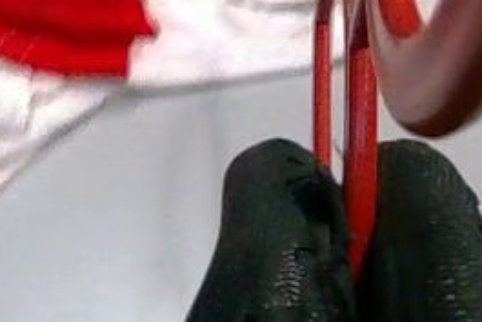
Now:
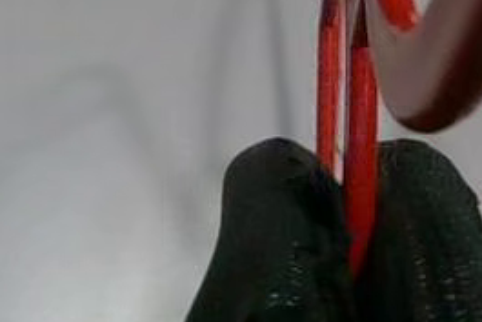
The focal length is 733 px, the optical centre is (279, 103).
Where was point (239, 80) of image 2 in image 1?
hidden
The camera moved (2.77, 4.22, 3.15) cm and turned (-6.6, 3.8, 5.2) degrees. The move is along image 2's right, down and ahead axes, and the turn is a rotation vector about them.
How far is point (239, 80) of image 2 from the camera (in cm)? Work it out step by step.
Match in image 1: hidden, so can't triangulate
Depth ≈ 26.0 cm
